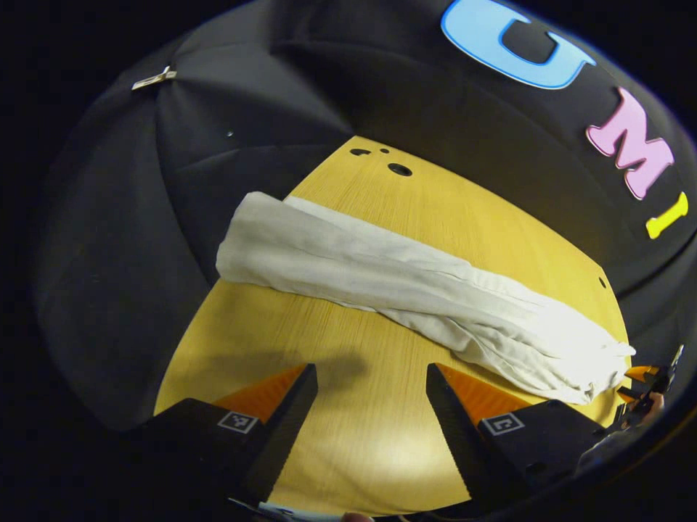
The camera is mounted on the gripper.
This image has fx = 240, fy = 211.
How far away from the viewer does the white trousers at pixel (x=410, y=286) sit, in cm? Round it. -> I'd estimate 24 centimetres.
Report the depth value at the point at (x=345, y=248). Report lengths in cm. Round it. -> 24 centimetres.
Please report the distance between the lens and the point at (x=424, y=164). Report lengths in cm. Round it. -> Estimated at 51 centimetres.
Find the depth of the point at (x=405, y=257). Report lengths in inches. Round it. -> Roughly 11 inches.
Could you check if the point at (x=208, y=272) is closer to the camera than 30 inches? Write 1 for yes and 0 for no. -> 1
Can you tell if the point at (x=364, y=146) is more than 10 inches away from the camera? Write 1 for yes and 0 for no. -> 1
